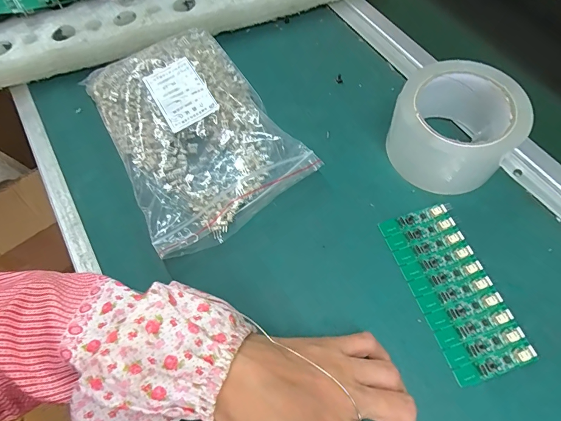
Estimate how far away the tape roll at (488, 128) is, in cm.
32.2
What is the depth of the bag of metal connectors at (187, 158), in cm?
35.3
